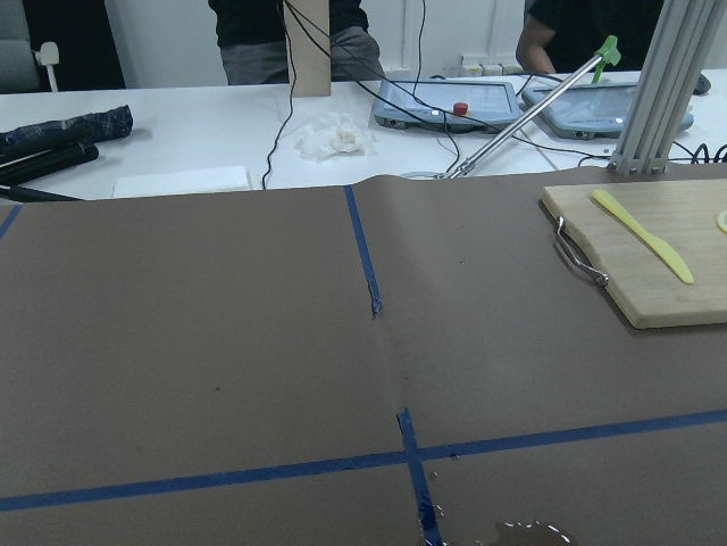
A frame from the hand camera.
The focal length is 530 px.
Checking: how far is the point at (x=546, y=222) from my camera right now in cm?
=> About 62.3 centimetres
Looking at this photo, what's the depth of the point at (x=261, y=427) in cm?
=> About 40.0 centimetres
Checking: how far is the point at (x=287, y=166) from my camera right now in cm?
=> About 94.4 centimetres
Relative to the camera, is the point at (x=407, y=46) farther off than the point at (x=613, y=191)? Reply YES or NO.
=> YES
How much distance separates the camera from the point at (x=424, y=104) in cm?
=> About 109.5 centimetres
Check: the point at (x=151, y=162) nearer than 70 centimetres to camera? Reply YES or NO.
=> NO
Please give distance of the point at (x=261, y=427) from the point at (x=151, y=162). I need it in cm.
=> About 70.8 centimetres
